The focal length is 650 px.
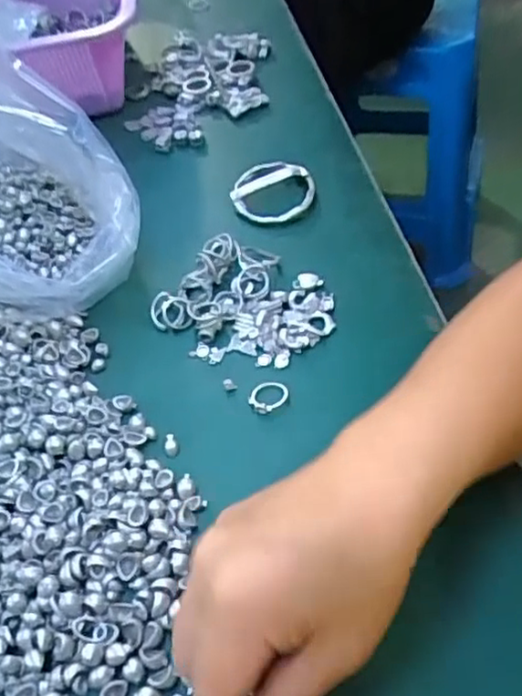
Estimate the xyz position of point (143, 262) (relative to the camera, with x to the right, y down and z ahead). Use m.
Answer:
(-0.080, -0.057, 0.445)

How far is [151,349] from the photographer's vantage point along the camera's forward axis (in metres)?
0.398

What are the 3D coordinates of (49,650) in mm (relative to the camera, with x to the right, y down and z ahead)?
(-93, 134, 277)

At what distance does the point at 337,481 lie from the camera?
23.6 centimetres

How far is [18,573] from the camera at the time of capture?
0.296 m

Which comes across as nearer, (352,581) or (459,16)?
(352,581)

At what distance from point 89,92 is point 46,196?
145mm

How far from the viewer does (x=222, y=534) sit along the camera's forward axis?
23.2 cm

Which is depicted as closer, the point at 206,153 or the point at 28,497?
the point at 28,497

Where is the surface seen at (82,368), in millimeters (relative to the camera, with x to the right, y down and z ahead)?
(-107, 13, 391)

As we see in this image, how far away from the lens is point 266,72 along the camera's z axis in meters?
0.580

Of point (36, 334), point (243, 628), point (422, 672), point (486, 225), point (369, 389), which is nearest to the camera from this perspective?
point (243, 628)

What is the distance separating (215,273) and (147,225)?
6.9 cm

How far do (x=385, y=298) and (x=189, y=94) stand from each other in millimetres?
285

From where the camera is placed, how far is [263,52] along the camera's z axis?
589 millimetres

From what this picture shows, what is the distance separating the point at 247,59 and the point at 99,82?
5.09 inches

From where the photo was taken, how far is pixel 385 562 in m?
0.219

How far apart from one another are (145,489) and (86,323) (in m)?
0.140

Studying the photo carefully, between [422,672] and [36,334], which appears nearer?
[422,672]

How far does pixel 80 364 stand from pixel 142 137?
0.774 ft

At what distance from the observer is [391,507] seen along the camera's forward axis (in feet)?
0.740

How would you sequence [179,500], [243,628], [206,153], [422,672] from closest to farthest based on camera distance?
[243,628] → [422,672] → [179,500] → [206,153]

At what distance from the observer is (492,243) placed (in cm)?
140.6
